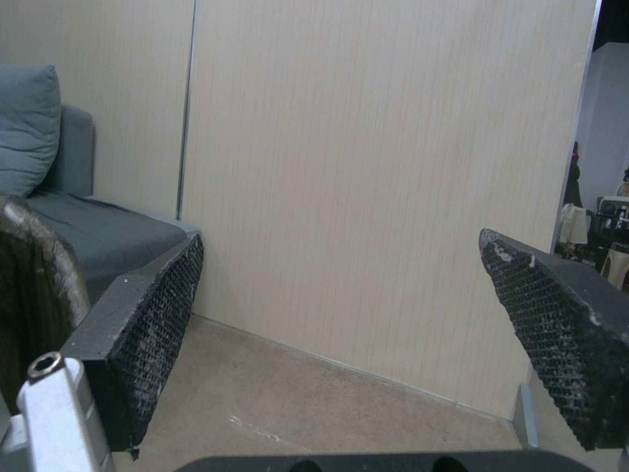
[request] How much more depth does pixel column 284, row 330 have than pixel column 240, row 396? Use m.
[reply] 0.302 m.
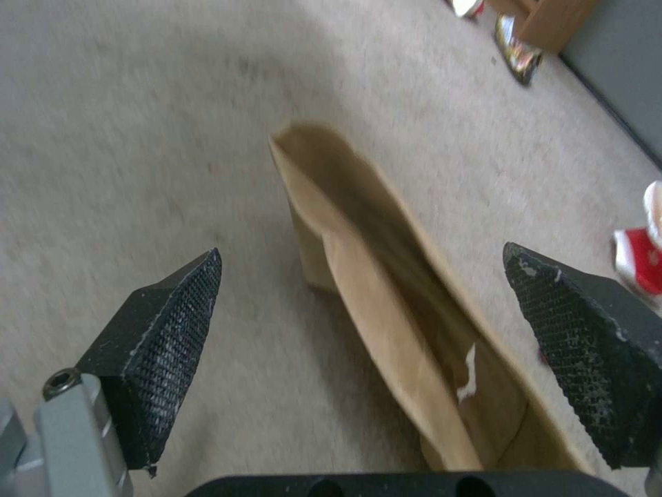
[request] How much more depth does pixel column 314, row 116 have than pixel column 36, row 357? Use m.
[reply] 0.171 m.
